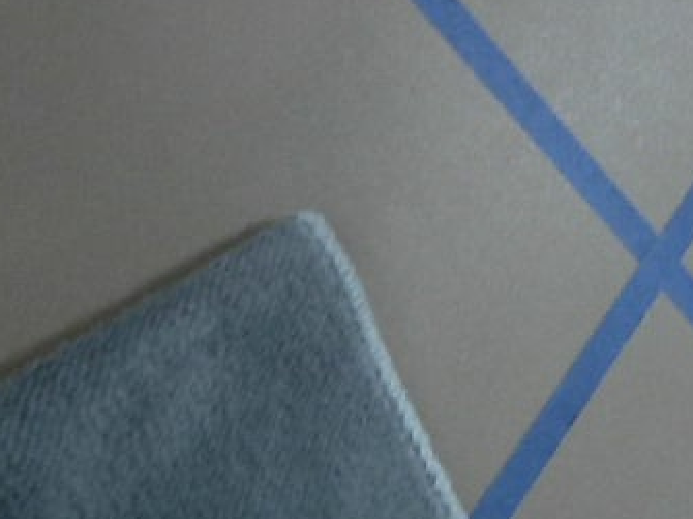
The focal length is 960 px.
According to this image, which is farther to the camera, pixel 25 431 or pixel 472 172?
pixel 472 172

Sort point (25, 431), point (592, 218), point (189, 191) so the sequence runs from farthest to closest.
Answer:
point (592, 218)
point (189, 191)
point (25, 431)

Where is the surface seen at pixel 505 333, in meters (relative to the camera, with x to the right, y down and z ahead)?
(0.040, 0.019, 0.240)

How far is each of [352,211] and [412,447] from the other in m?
0.06

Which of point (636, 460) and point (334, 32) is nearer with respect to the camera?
point (334, 32)

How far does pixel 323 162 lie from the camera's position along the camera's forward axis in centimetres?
22.1

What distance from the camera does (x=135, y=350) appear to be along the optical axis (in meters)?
0.20

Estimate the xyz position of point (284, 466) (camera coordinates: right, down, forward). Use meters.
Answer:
(-0.013, 0.044, 0.208)

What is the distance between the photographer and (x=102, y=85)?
20.2 centimetres

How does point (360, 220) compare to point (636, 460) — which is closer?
point (360, 220)

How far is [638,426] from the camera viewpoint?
0.842ft

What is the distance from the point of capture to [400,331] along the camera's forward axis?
228mm

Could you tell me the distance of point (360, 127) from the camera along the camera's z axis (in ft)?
0.74

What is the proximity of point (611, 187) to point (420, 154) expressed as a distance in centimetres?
5.8

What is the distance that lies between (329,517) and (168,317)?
56 mm

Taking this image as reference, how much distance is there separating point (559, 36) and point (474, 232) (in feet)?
0.19

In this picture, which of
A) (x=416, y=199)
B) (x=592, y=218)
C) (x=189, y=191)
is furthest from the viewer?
(x=592, y=218)

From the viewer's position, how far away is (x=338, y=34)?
0.22m

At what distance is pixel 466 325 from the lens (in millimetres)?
236

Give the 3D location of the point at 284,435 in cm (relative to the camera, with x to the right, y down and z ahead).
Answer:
(-1.3, 3.7, 20.8)

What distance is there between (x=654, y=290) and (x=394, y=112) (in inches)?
3.55

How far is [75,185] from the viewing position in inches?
7.85
